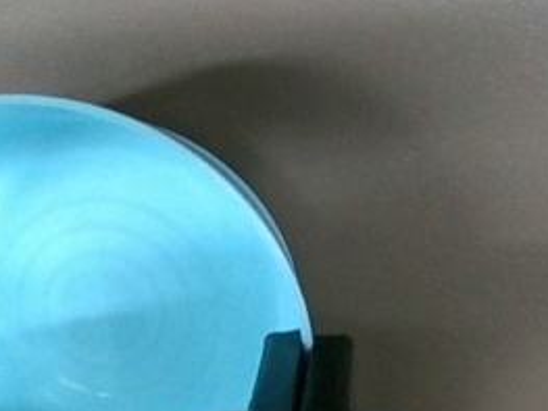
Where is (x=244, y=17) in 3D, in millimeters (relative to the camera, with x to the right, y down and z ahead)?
(-6, -41, 176)

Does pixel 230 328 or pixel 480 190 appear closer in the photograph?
pixel 480 190

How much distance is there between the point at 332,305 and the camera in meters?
0.195

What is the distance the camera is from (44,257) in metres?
0.202

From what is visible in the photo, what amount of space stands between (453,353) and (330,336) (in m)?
0.041

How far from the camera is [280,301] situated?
19.7cm

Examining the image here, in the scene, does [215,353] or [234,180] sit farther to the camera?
[215,353]

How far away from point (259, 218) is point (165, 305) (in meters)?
0.055

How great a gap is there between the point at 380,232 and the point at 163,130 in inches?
2.16

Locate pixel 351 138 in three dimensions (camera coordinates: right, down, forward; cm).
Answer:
(1.8, -1.5, 18.2)

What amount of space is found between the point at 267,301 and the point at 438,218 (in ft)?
0.150

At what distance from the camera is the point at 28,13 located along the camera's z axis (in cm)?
18.3

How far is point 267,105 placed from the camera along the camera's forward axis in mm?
183

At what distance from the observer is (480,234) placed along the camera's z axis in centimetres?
18.4

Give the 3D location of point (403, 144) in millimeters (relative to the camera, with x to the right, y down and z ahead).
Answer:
(29, -14, 180)

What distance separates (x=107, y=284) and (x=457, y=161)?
0.291ft

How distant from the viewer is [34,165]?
7.62 inches

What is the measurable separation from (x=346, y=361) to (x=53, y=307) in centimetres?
8.3

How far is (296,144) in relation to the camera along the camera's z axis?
184mm

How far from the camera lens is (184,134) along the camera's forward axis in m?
0.188

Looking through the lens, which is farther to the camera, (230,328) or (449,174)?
(230,328)
